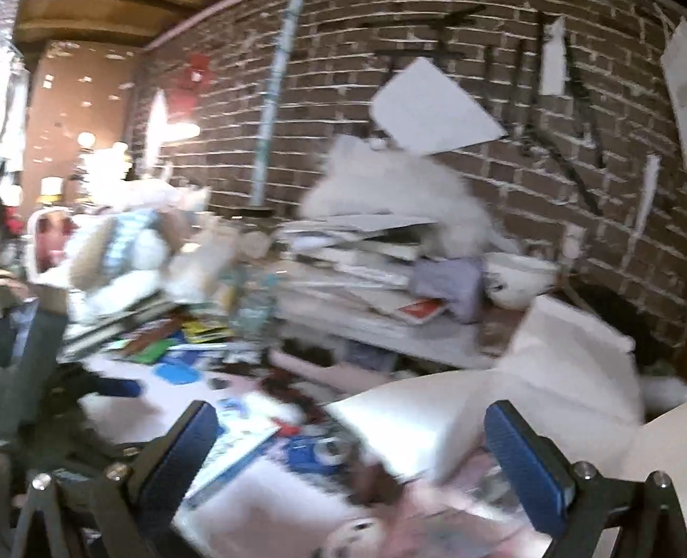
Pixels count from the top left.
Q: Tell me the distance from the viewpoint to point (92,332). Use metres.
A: Depth: 0.368 metres.
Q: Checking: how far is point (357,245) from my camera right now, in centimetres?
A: About 51.3 centimetres from the camera.
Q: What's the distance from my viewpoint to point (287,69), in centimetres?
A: 81.8 centimetres, roughly.
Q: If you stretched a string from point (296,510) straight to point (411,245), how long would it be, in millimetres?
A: They're about 397 millimetres apart.
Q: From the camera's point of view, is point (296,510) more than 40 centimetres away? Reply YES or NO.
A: NO
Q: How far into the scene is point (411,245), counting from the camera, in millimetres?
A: It's about 491 millimetres away.
